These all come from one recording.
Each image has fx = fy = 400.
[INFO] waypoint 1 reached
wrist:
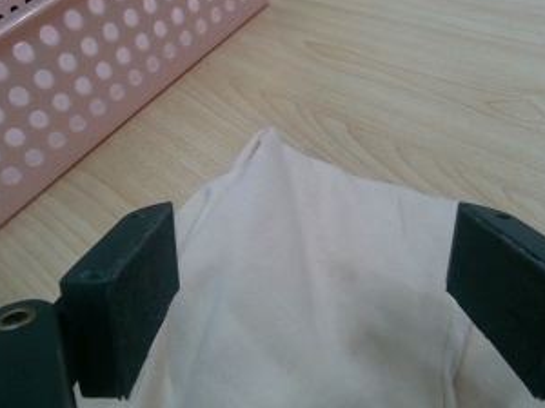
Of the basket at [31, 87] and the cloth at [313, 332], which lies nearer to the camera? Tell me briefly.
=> That's the cloth.
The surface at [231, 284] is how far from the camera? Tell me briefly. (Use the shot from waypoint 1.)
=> Somewhere near 12 cm.
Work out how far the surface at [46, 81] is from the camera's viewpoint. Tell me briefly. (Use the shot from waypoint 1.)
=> Maybe 20 cm.
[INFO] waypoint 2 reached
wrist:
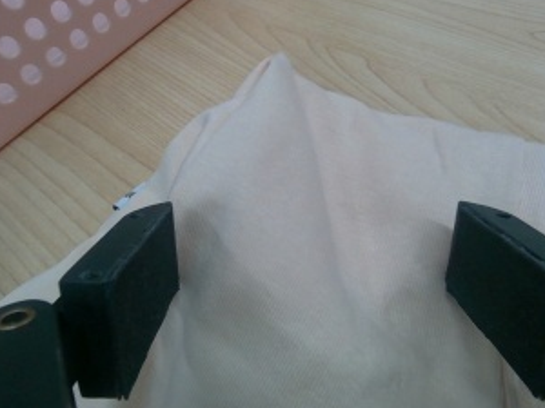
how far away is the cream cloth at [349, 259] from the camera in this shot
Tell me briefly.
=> Maybe 10 cm.
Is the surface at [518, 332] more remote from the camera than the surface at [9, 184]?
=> Nope
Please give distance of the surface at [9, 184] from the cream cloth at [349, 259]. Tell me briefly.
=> Looks like 17 cm.
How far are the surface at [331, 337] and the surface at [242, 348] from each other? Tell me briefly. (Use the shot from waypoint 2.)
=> Looks like 2 cm.
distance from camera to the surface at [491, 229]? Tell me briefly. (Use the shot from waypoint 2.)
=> Approximately 7 cm.
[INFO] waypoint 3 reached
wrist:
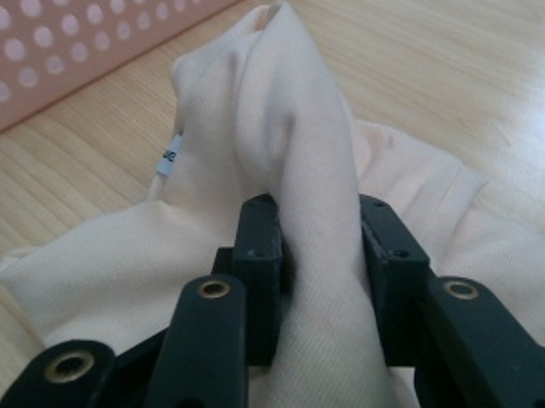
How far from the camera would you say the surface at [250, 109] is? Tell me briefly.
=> 10 cm, roughly.
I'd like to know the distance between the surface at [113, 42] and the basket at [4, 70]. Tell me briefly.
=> Looks like 6 cm.
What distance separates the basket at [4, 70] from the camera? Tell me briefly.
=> Close to 18 cm.
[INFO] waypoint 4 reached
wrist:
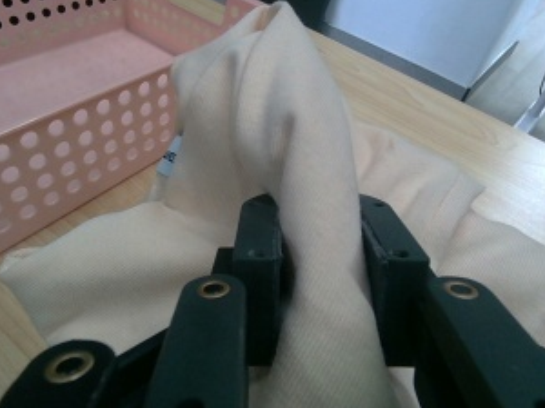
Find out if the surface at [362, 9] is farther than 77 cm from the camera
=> Yep
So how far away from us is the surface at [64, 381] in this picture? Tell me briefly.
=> I'd say 5 cm.
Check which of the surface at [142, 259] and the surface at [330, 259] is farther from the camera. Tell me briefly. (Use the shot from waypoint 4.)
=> The surface at [142, 259], by depth.
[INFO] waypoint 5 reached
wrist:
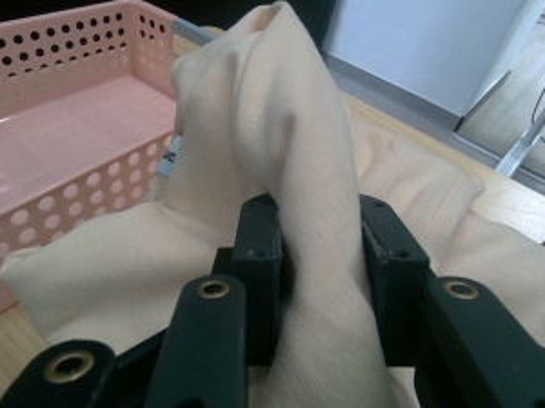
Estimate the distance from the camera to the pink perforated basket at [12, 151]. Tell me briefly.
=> 35 cm or so.
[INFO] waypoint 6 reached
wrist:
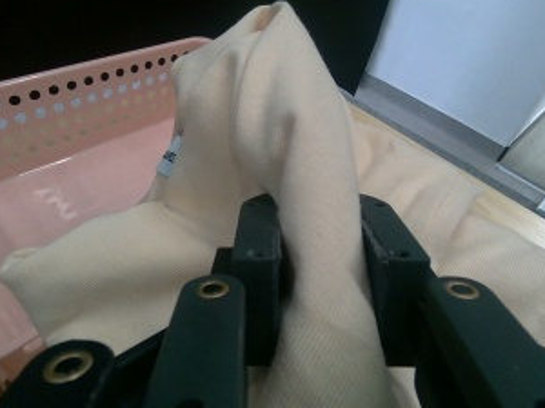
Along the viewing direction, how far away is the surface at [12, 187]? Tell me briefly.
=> Depth: 33 cm.
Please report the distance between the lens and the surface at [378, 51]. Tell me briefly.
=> The surface at [378, 51] sits about 170 cm away.
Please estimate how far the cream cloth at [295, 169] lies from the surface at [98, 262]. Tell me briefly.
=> They're about 6 cm apart.
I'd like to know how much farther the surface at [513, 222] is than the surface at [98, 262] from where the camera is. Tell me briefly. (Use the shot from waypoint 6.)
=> Around 29 cm deeper.
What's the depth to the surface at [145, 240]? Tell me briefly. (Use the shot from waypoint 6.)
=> The camera is 12 cm from the surface at [145, 240].
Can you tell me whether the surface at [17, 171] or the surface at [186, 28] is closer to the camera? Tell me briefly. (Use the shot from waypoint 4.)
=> The surface at [17, 171] is closest.
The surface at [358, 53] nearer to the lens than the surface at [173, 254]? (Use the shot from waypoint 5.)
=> Nope
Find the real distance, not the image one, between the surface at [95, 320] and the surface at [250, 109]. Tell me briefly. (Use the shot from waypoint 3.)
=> Looks like 7 cm.
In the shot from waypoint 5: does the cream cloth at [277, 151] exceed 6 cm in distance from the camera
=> Yep
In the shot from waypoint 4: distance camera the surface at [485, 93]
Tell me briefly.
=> 168 cm or so.
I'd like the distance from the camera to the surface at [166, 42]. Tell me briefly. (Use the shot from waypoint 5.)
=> Around 41 cm.
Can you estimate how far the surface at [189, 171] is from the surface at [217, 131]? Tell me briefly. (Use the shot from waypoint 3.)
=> roughly 2 cm
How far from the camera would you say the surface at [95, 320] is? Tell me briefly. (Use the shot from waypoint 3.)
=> 11 cm, roughly.
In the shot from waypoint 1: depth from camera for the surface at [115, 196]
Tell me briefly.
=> The surface at [115, 196] sits about 22 cm away.
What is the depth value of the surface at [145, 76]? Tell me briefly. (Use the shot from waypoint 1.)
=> Its depth is about 25 cm.
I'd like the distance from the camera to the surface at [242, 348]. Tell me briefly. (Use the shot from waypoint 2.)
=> About 8 cm.
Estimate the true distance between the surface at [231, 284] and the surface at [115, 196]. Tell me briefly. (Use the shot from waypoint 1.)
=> Around 13 cm.
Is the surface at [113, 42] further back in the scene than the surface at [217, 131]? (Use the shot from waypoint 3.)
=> Yep
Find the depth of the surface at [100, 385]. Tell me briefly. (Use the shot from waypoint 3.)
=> The surface at [100, 385] sits about 5 cm away.
